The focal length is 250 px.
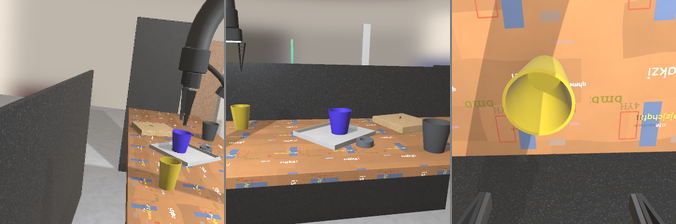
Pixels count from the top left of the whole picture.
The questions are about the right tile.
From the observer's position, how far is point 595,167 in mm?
757

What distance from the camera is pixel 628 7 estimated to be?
271 millimetres

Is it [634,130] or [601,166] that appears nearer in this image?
[634,130]

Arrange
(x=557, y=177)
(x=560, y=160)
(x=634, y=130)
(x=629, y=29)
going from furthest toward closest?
(x=560, y=160) → (x=557, y=177) → (x=634, y=130) → (x=629, y=29)

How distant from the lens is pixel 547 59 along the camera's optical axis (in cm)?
26.6

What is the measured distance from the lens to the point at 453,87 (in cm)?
31.0

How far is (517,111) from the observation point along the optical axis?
248 millimetres

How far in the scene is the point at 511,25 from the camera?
0.278m

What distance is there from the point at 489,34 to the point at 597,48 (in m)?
0.123

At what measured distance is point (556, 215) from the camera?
1.983ft

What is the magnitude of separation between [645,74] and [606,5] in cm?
9.2

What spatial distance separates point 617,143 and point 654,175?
43.6 centimetres

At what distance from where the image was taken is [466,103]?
1.051 ft

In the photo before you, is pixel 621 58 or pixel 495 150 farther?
pixel 495 150

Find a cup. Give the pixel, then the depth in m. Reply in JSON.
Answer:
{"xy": [539, 97], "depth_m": 0.294}

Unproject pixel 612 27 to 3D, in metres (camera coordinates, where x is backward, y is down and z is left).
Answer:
(-0.280, -0.092, -0.053)

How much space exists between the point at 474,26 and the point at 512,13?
4.6cm

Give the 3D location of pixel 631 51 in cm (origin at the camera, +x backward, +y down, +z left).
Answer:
(-29.2, -6.8, -7.6)
